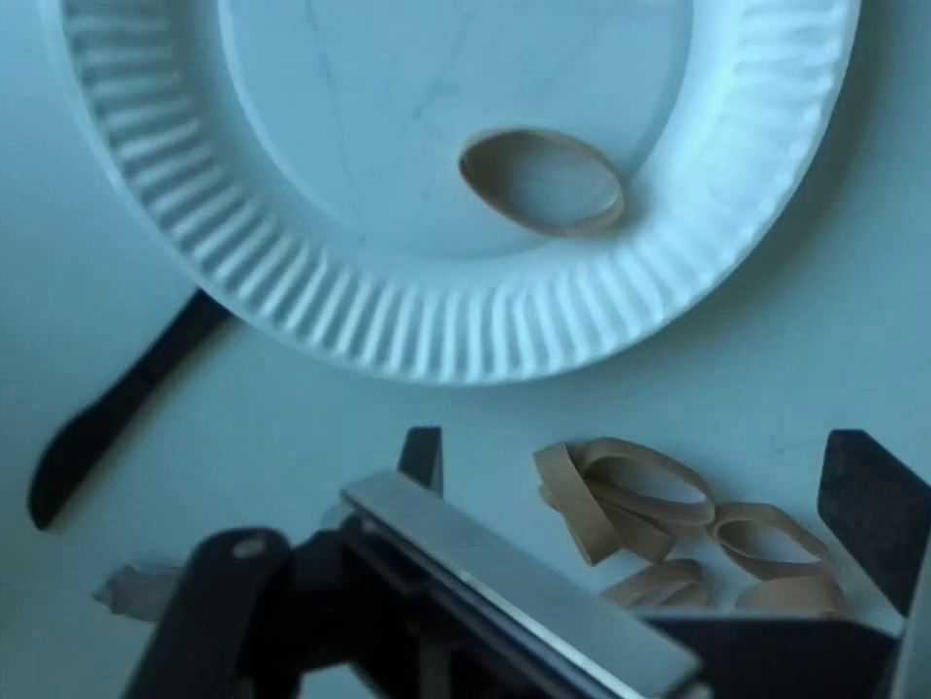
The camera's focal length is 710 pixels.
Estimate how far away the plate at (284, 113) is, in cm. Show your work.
Real size ≈ 20.1 cm
Edges: (122, 192), (791, 192)
Apparent size = 791 - 122 = 669 px
Depth = focal length * real size / apparent size = 710 * 20.1 / 669 = 21.3 cm
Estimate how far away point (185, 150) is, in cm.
22.1
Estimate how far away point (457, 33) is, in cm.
21.1
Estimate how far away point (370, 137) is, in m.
0.225
